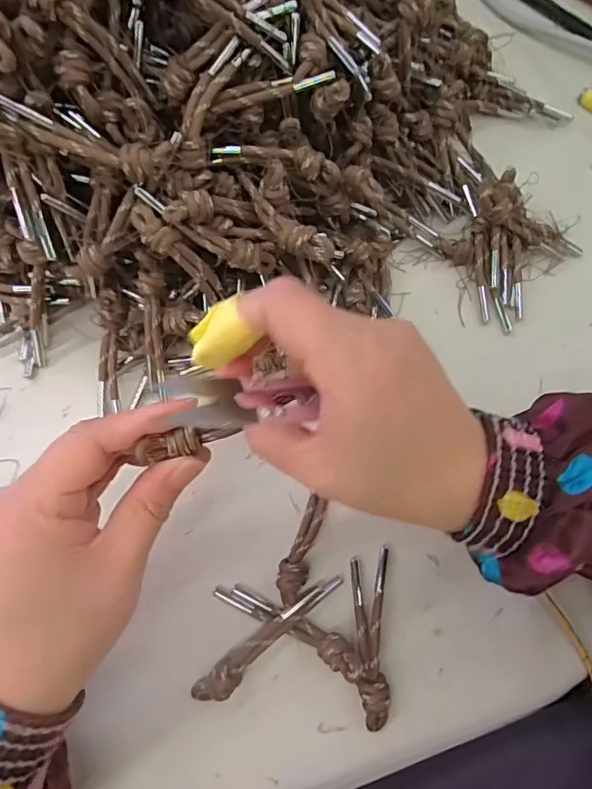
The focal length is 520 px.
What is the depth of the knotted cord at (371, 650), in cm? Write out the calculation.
Edge pixels: (380, 549), (381, 729)
True size ≈ 9.5 cm
Size in the image = √((381 − 380)² + (729 − 549)²) = 180 px
Distance from the camera = focal length × true size ÷ size in the image = 520 × 9.5 ÷ 180 = 27.4 cm
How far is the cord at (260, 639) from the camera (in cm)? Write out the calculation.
Edge pixels: (204, 700), (324, 581)
True size ≈ 8.8 cm
Size in the image = √((324 − 204)² + (700 − 581)²) = 169 px
Distance from the camera = focal length × true size ÷ size in the image = 520 × 8.8 ÷ 169 = 27.1 cm
